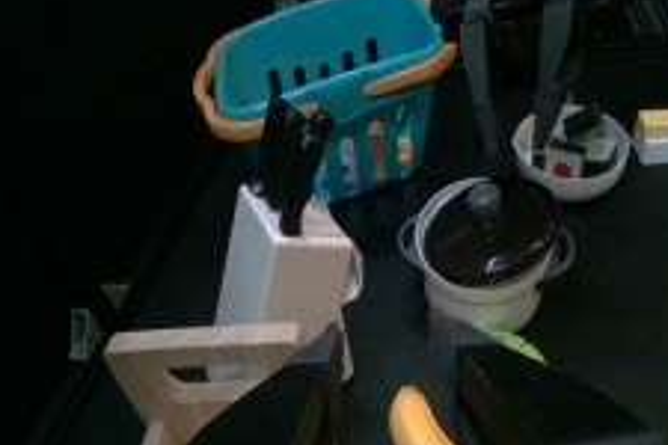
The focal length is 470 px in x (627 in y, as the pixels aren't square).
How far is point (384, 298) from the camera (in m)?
0.41
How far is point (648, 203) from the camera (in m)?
0.43
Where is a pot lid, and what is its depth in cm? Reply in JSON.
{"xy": [488, 232], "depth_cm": 34.2}
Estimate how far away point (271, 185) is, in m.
0.31
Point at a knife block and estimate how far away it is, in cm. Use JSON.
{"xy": [307, 280], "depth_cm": 30.3}
